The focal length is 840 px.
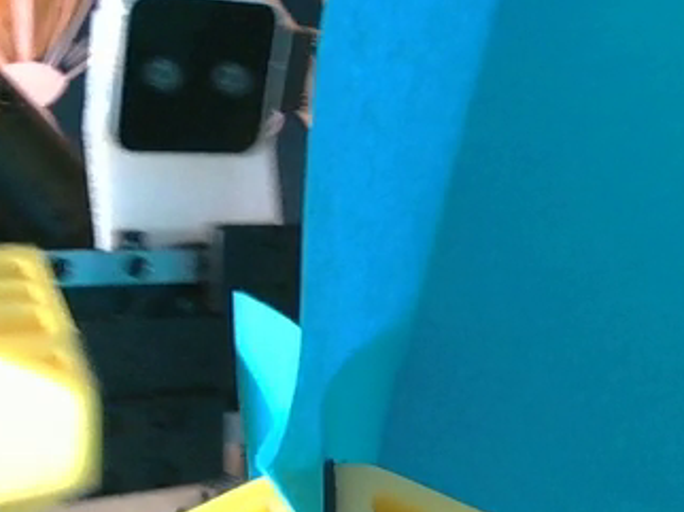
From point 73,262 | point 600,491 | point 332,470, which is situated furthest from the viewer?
point 73,262

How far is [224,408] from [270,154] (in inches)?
2.78

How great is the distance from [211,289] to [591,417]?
0.107 meters

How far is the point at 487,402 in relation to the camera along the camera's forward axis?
0.520 feet

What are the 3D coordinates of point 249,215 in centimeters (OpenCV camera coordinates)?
(-2.6, -1.1, 23.5)

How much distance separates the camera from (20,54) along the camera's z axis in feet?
2.197

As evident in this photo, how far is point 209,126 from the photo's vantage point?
0.220 m

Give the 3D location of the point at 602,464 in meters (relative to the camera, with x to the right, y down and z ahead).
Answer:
(0.048, 0.038, 0.159)

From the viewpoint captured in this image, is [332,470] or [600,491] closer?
[332,470]

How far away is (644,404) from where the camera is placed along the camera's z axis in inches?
6.37

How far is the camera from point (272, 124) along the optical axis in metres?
0.228

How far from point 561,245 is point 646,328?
0.023 m

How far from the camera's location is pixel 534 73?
0.530 feet

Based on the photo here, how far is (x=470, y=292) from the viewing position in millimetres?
160

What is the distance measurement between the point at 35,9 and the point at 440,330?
60.6 centimetres

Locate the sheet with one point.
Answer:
(648, 224)

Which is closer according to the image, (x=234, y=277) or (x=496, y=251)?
(x=496, y=251)

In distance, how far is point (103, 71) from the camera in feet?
0.685
